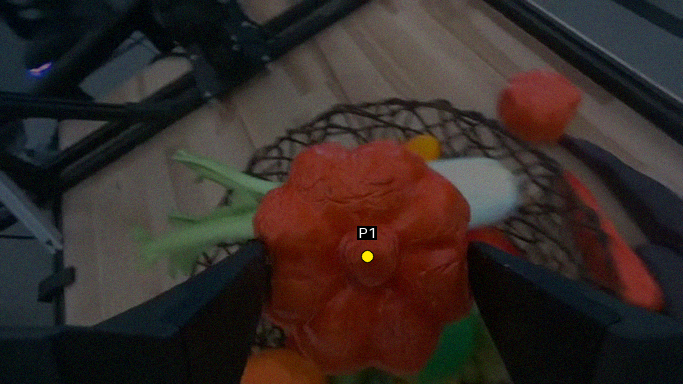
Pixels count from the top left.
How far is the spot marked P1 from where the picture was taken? Approximately 93 mm.
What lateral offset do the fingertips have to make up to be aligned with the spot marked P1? Left 3 mm.
